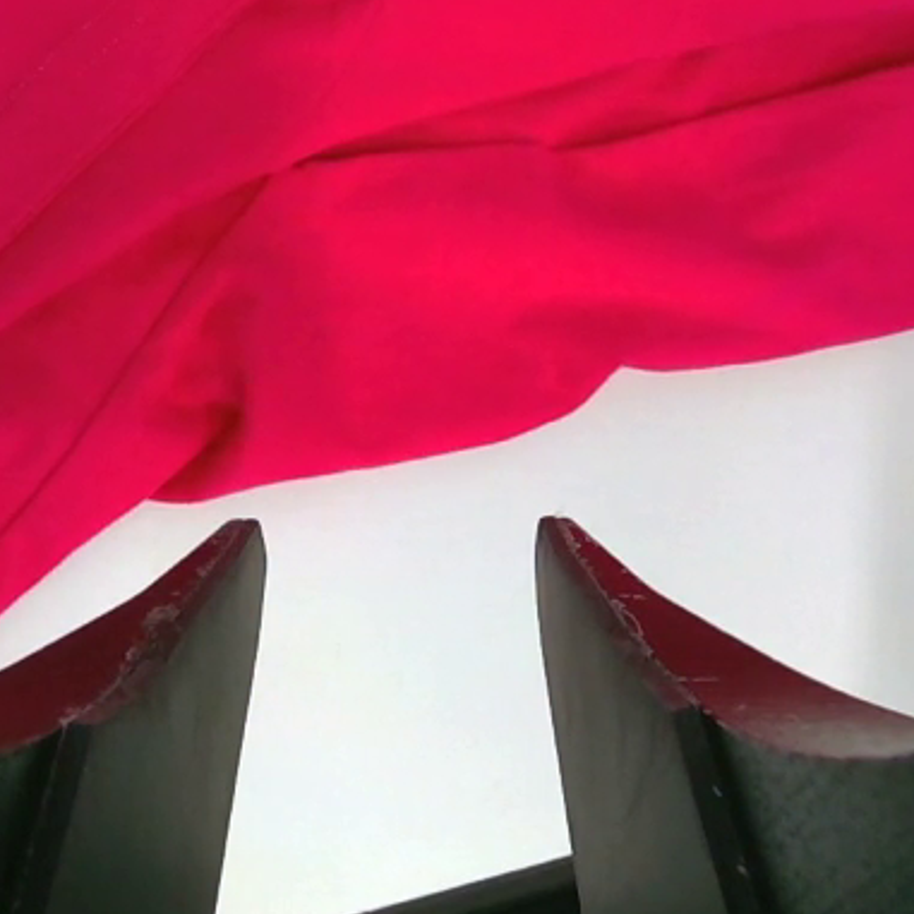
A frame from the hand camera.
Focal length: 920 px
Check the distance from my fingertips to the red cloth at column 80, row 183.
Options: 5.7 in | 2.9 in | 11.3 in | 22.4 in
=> 5.7 in
